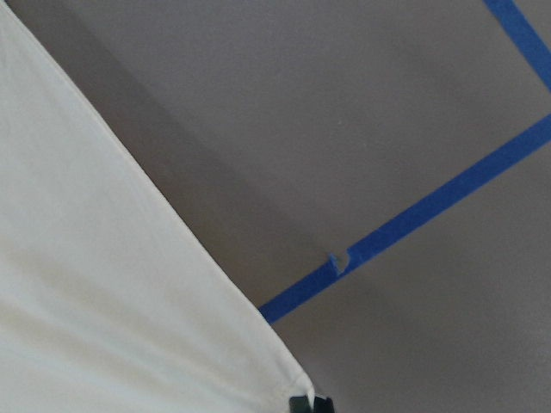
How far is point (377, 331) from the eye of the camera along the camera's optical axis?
0.625 feet

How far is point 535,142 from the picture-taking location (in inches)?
7.02

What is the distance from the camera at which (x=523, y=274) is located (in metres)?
0.18

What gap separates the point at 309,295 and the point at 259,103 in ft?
0.32

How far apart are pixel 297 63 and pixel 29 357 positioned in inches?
8.12

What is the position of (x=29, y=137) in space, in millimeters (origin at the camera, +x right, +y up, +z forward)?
(-132, 36, 212)

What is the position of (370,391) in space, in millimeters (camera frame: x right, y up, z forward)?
(45, -90, 191)

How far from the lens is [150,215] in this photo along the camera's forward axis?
20.3 centimetres

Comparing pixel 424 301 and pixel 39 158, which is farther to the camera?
pixel 39 158

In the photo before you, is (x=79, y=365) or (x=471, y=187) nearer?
(x=471, y=187)

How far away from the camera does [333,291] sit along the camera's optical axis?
0.632 feet

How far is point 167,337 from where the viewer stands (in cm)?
19.3

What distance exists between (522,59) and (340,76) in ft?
0.27

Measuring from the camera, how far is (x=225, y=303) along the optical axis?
0.19 metres

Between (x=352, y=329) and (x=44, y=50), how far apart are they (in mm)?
214

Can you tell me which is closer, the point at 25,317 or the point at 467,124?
the point at 467,124

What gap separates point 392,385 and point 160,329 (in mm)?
115

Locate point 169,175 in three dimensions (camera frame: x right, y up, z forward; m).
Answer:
(-0.055, 0.015, 0.202)

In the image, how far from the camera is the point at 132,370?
0.650ft

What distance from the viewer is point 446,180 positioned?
184mm

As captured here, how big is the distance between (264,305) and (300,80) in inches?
4.40
